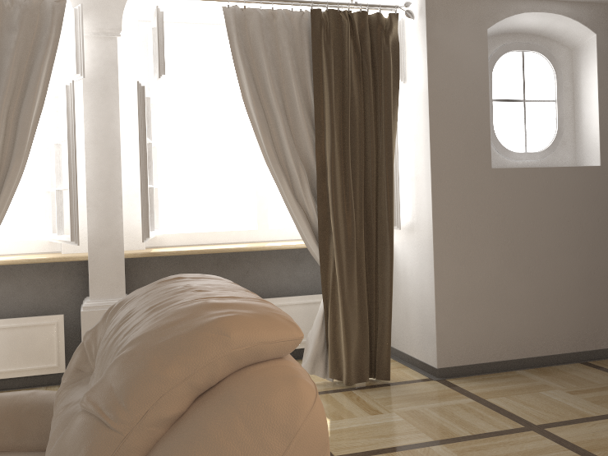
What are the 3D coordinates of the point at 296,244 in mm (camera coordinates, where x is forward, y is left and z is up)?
(4765, 50, -106)

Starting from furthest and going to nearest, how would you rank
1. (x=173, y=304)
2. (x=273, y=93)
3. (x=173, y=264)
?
(x=173, y=264)
(x=273, y=93)
(x=173, y=304)

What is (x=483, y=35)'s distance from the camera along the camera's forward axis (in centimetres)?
436

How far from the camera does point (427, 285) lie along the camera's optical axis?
441 cm

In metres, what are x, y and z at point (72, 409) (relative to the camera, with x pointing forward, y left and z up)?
(1.72, 0.53, -0.42)

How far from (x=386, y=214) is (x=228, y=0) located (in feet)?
5.00

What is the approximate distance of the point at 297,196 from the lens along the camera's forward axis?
4.28m

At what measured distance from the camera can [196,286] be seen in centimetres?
182

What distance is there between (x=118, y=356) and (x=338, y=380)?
308 cm

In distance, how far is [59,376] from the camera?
462 centimetres

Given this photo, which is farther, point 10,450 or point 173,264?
point 173,264

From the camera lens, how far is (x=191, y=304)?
1.56m

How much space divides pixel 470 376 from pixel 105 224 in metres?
2.34

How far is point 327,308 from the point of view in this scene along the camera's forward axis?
4.28m

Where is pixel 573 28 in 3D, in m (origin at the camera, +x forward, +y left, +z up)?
(4.62, -1.76, 1.30)

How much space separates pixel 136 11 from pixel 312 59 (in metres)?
1.22

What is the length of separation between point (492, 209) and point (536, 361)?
1.00m

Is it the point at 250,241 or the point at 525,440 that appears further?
the point at 250,241

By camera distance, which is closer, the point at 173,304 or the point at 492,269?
the point at 173,304

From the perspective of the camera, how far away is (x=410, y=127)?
4.54 meters

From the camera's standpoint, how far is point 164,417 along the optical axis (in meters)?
1.34

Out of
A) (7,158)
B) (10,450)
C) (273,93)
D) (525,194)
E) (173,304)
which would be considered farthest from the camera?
(525,194)

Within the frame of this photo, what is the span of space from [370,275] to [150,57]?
2.02m
